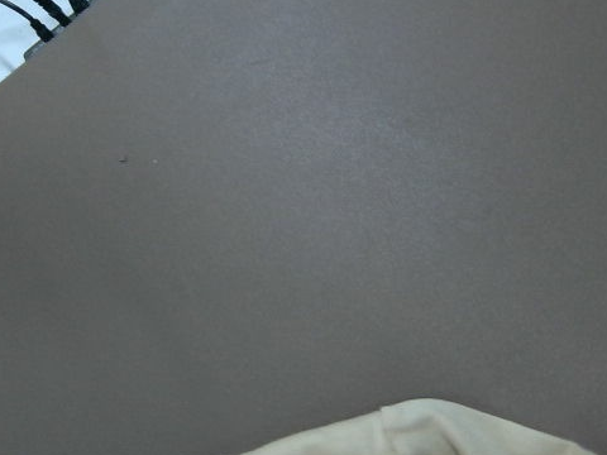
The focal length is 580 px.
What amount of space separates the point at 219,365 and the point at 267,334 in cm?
2.0

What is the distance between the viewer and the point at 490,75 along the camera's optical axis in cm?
22.2

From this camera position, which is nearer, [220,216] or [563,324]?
[563,324]

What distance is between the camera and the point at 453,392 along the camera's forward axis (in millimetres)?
188

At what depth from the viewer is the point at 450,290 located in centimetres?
19.9

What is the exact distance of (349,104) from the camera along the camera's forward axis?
23.1cm

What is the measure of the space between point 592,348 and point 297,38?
164 mm

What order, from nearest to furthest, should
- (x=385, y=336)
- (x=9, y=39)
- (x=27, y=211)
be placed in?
(x=385, y=336)
(x=27, y=211)
(x=9, y=39)

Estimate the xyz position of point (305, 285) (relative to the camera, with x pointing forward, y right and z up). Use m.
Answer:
(0.211, 0.001, -0.021)

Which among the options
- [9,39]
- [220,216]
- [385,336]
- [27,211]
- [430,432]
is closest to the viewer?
[430,432]

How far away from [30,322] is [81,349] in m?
0.026

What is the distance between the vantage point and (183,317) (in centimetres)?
21.8

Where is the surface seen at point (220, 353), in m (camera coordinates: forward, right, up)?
(0.210, -0.030, -0.045)

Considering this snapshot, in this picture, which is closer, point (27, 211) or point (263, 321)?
point (263, 321)

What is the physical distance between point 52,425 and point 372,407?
118mm

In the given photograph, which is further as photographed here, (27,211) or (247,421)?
(27,211)

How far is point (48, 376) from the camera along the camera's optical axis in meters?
0.222

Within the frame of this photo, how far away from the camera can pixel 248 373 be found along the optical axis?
0.674 feet

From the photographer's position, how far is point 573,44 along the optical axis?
8.57 inches

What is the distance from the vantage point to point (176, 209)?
234mm

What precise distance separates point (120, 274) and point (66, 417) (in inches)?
2.18

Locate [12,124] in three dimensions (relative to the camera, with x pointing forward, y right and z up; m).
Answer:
(0.267, -0.132, 0.047)

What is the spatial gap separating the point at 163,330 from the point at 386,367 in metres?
0.083
